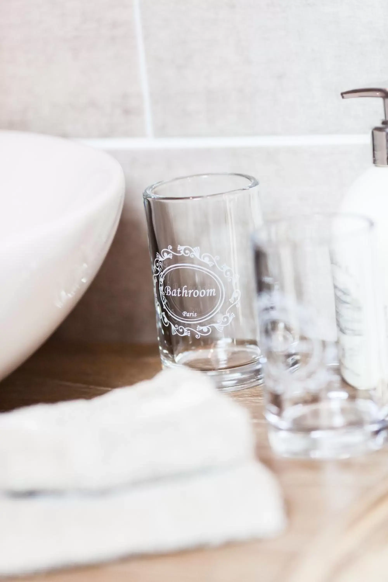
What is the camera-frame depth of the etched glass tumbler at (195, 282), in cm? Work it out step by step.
Edge pixels: (217, 173), (218, 388)
Physical size across the view ≈ 12.5 cm
Apparent size = sqrt((218 - 217)^2 + (388 - 173)^2) = 215 px
Focal length ≈ 1420 px
Depth = focal length * physical size / apparent size = 1420 * 12.5 / 215 = 82.6 cm
